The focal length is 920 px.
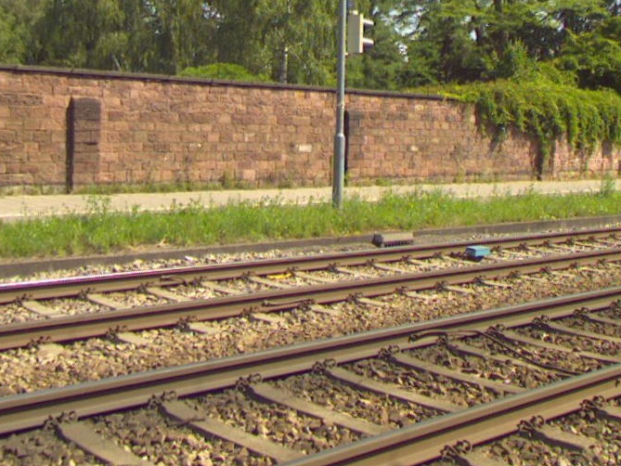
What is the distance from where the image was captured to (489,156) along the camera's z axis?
24.2 m

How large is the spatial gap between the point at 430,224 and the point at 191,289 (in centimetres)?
550

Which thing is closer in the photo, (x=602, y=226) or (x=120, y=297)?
(x=120, y=297)

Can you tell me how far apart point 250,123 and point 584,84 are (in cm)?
1564

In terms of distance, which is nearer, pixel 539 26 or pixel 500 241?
pixel 500 241

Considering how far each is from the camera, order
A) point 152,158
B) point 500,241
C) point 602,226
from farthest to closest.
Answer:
1. point 152,158
2. point 602,226
3. point 500,241

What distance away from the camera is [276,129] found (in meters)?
18.9

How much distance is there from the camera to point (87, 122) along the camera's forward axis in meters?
15.6

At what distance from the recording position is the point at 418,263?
431 inches

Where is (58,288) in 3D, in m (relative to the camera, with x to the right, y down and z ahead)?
(-2.25, 0.48, 8.12)

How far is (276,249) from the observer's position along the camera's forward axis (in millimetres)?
10908

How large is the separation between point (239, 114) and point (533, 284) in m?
9.60

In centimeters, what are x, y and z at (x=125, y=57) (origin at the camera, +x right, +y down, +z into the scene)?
(-943, -859, 4584)

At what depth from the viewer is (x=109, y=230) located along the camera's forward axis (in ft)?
32.7

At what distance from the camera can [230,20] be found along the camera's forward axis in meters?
38.7

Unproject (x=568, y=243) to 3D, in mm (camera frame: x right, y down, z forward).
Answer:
(3690, 124, 13721)

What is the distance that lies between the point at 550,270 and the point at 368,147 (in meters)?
10.5

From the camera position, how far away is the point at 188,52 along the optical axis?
44.0 meters

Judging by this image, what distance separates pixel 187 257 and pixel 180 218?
1.10 meters

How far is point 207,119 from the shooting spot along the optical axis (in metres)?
17.6

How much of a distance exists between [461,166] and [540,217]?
332 inches

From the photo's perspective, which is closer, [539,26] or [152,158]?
[152,158]

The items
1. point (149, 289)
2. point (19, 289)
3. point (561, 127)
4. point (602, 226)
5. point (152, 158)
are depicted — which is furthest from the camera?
point (561, 127)
